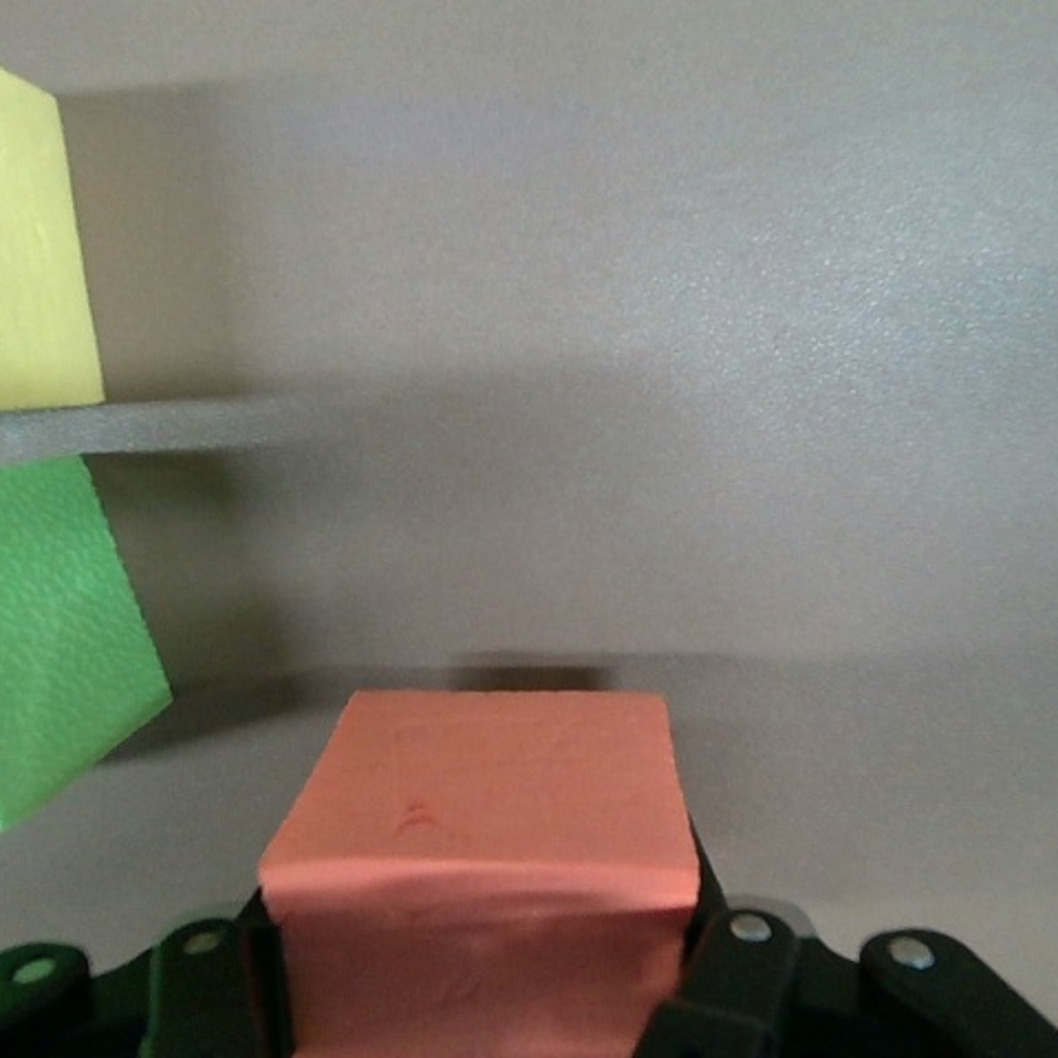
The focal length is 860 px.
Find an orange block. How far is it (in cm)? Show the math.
Pixel: (479, 869)
Endpoints: (261, 875), (697, 875)
Apparent size = 697 − 261 = 436 px
Physical size ≈ 6.0 cm
Distance from the camera = focal length × physical size / apparent size = 860 × 6.0 / 436 = 11.8 cm
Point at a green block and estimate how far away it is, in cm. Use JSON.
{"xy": [1, 651], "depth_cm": 14.9}
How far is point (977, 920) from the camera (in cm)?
20.4
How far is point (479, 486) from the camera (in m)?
0.19
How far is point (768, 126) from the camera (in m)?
0.17
